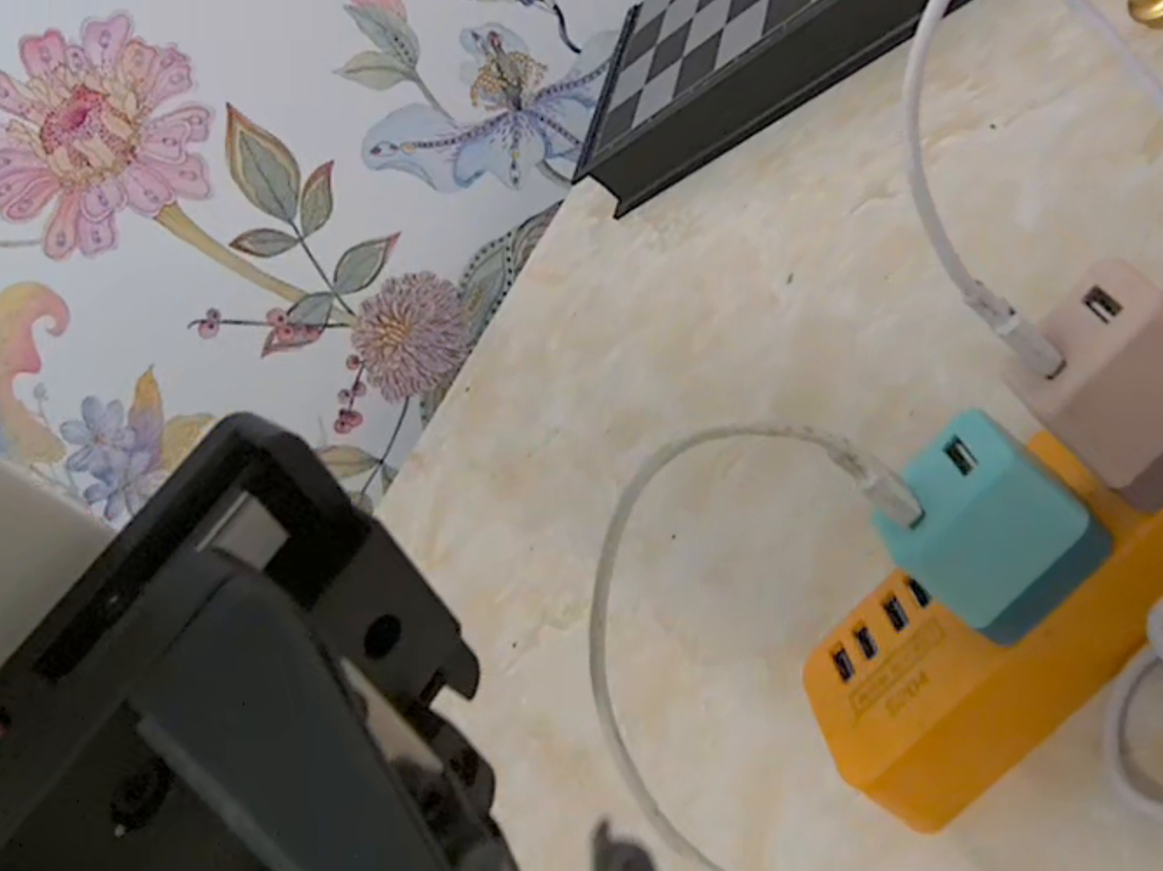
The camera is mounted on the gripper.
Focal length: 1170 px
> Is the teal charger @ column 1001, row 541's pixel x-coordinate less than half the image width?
no
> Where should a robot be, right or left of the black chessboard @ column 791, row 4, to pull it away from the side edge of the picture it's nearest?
left
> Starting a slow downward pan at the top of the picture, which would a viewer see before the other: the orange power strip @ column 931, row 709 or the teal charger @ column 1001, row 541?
the teal charger
